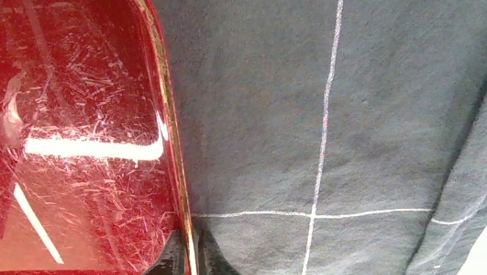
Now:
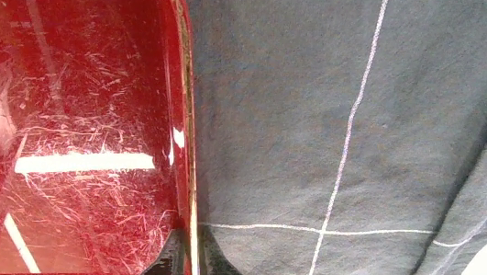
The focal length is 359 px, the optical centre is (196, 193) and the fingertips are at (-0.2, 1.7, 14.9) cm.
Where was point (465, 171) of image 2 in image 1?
[458, 145]
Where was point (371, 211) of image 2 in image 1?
[361, 192]
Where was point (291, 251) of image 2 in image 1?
[283, 237]
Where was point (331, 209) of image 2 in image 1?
[318, 192]
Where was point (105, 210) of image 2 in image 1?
[105, 214]
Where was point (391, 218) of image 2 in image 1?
[383, 198]
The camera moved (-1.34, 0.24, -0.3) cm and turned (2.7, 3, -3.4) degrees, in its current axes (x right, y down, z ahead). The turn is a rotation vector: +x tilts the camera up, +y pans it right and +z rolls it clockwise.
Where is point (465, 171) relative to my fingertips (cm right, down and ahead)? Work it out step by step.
Same point in image 1: (458, 145)
Lens distortion: small
Without the rotation = (458, 145) rotated by (-2.7, -3, 3.4) degrees = (431, 178)
Shift in x = 431 − 465 = -34 px
Pixels from centre = 431 − 196 = 235 px
Depth = (focal length × move right − pixels from centre × move ahead) / shift = (359 × (-1.34) − 235 × (-0.3)) / (-34) = (-481.06 − (-70.5)) / (-34) = -410.56 / (-34) = 12.1 cm
Right of the camera = (x − centre x) × depth / focal length = (465 − 196) × 12.1 / 359 = 9.1 cm
Down from the camera = (y − centre y) × depth / focal length = (171 − 193) × 12.1 / 359 = -0.7 cm
From the fingertips = (right, down, depth) − fingertips = (9.1, -0.7, 12.1) − (-0.2, 1.7, 14.9) = (9.3, -2.4, -2.8) cm
Would the fingertips close on that exact spot? no
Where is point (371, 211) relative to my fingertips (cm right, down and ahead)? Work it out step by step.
Same point in image 1: (361, 192)
Lens distortion: small
Without the rotation = (361, 192) rotated by (-2.7, -3, 3.4) degrees = (338, 218)
Shift in x = 338 − 371 = -33 px
Pixels from centre = 338 − 196 = 142 px
Depth = (focal length × move right − pixels from centre × move ahead) / shift = (359 × (-1.34) − 142 × (-0.3)) / (-33) = (-481.06 − (-42.6)) / (-33) = -438.46 / (-33) = 13.3 cm
Right of the camera = (x − centre x) × depth / focal length = (371 − 196) × 13.3 / 359 = 6.5 cm
Down from the camera = (y − centre y) × depth / focal length = (211 − 193) × 13.3 / 359 = 0.7 cm
From the fingertips = (right, down, depth) − fingertips = (6.5, 0.7, 13.3) − (-0.2, 1.7, 14.9) = (6.7, -1.0, -1.6) cm
Would the fingertips close on that exact spot? no
